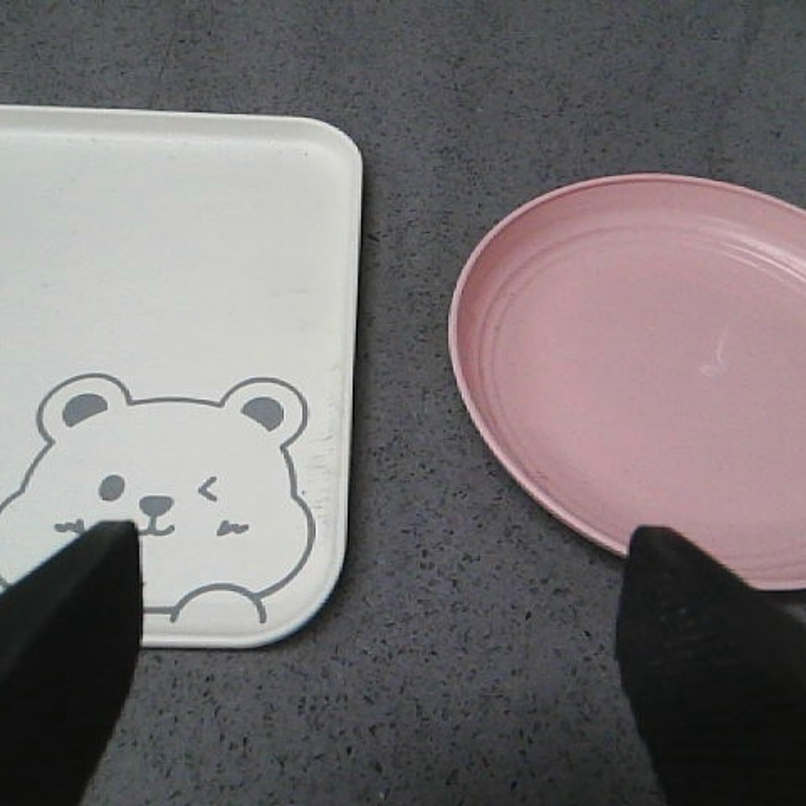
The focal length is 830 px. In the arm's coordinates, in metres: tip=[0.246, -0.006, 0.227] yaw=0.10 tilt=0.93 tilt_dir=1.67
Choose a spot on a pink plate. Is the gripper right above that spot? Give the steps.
Pink plate: pixel (694, 368)
Spot straight below the gripper: (370, 758)
Offset right in the image: about 0.132 m
Offset up in the image: about 0.152 m
Image right, in the arm's axes = (cos(yaw), sin(yaw)) = (cos(0.10), sin(0.10)) = (0.995, 0.100)
Image up, in the arm's axes = (-sin(yaw), cos(yaw)) = (-0.100, 0.995)
Move = offset right * image right + offset up * image up = 0.132 * (0.995, 0.100) + 0.152 * (-0.100, 0.995) = (0.116, 0.164) m
Target = tip + move = (0.246, -0.006) + (0.116, 0.164) = (0.362, 0.158) m
Distance to move = sqrt(0.116^2 + 0.164^2) = 0.201 m
Lined up (within 0.02 m)? 0.201 >= 0.02, so no
